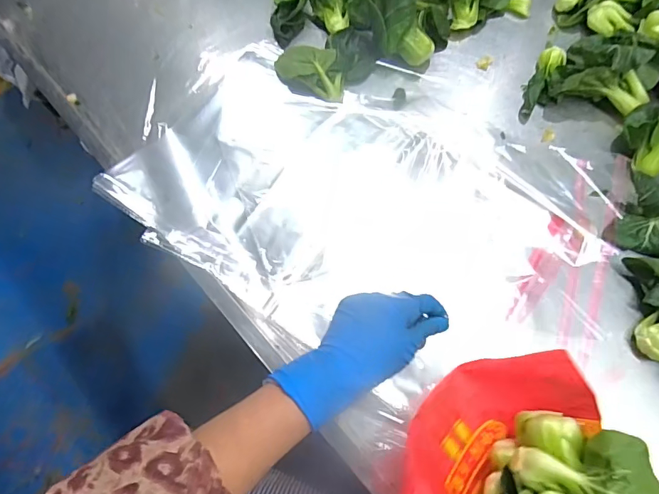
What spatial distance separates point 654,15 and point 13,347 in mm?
1686

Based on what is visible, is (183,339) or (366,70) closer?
(366,70)

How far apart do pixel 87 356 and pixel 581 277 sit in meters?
1.368

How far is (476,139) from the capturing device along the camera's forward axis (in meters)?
0.556

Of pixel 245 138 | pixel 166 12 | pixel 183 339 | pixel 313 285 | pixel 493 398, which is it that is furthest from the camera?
pixel 183 339

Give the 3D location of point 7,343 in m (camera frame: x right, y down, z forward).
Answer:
(-0.978, 0.293, 1.348)

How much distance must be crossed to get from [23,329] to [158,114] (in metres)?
1.133

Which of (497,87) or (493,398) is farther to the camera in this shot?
(497,87)

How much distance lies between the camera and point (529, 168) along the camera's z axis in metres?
0.549

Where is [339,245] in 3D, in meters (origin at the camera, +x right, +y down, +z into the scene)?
(0.012, -0.002, 0.522)

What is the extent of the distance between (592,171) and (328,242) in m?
0.336

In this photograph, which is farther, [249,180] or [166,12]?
[166,12]

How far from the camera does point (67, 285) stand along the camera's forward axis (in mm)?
1407

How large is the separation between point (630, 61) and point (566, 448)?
447 millimetres

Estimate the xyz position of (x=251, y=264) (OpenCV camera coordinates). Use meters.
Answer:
(-0.089, 0.020, 0.507)

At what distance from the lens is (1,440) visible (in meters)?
1.256

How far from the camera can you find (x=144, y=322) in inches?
54.49

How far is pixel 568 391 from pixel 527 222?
213 millimetres

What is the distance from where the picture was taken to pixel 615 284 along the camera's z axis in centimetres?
50.0

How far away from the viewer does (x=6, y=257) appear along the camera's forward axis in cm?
140.9

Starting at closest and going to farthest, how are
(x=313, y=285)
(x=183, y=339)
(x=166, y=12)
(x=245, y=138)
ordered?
(x=313, y=285)
(x=245, y=138)
(x=166, y=12)
(x=183, y=339)

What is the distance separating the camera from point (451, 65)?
1.980 feet

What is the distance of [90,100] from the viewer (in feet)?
1.978
